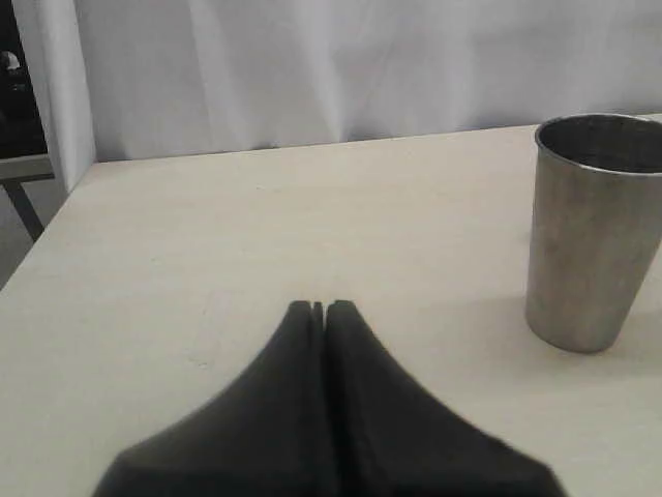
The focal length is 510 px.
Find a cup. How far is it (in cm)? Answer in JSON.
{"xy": [595, 231], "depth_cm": 29.7}
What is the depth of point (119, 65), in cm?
61.8
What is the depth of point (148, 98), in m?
0.643
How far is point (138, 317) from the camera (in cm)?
41.6
